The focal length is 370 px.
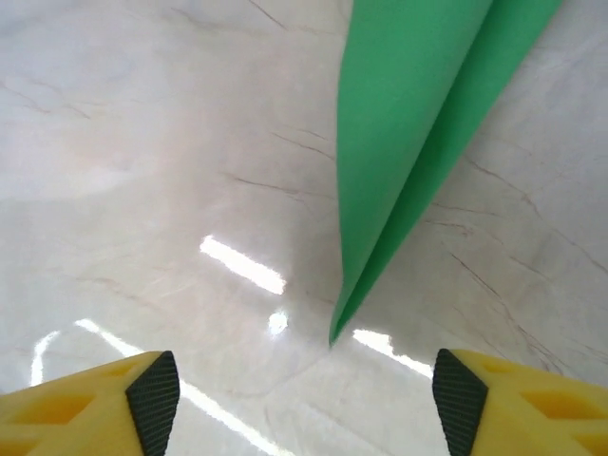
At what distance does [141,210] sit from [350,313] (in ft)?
0.29

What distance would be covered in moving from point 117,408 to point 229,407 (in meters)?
0.08

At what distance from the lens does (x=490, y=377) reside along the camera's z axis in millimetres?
73

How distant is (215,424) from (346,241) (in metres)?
0.09

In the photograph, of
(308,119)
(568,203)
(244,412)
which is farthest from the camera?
(244,412)

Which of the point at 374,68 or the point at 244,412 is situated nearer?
the point at 374,68

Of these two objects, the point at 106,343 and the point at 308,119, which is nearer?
the point at 308,119

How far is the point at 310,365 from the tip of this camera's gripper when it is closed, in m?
0.04

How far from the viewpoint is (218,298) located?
0.449 ft

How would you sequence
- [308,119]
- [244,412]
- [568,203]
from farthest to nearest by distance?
1. [244,412]
2. [308,119]
3. [568,203]

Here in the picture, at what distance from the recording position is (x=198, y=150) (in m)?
0.13

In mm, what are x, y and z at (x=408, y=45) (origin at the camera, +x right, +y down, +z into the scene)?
(28, -47, 94)

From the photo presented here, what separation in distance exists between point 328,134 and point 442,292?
0.06m

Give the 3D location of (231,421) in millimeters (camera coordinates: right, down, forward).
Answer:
(-26, 74, 143)

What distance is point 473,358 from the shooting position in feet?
0.27

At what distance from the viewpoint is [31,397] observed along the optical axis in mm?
69

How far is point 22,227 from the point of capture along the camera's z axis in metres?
0.17

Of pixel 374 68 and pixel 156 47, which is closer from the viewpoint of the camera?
pixel 374 68

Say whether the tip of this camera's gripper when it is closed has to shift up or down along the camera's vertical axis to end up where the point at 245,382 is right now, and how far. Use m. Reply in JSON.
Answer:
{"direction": "down", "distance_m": 0.022}

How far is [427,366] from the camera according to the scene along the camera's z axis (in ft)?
0.37

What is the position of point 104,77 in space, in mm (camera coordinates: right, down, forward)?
(-74, -58, 140)

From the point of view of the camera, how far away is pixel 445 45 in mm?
91

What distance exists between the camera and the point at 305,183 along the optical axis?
119 millimetres

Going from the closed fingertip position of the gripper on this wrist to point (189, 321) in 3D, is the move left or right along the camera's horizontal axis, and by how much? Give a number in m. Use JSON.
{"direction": "left", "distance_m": 0.044}

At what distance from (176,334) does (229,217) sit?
5.4 cm

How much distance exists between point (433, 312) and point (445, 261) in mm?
16

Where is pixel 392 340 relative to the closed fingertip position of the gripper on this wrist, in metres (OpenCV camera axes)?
(0.028, 0.000, 0.024)
